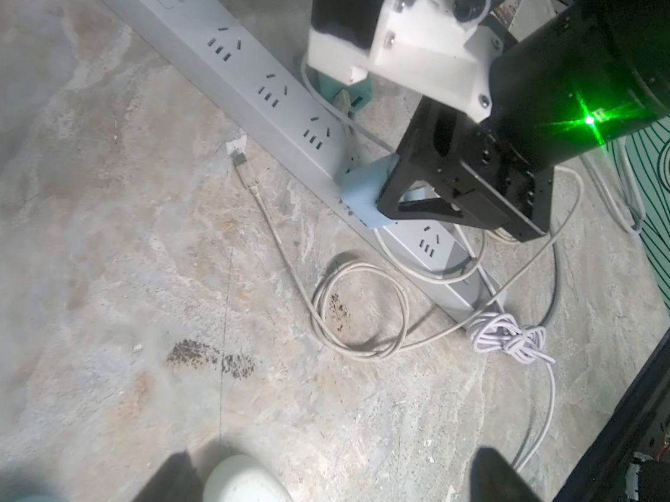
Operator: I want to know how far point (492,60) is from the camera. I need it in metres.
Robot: The camera is 0.193 metres from point (492,60).
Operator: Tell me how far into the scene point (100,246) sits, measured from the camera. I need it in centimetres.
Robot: It's 25.4 centimetres away.
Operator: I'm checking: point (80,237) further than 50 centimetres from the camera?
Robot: No
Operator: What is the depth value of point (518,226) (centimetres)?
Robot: 20.9 centimetres, roughly.
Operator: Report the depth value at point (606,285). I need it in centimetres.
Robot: Looks like 53.8 centimetres.
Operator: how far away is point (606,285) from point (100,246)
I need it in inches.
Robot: Estimated: 22.4 inches.
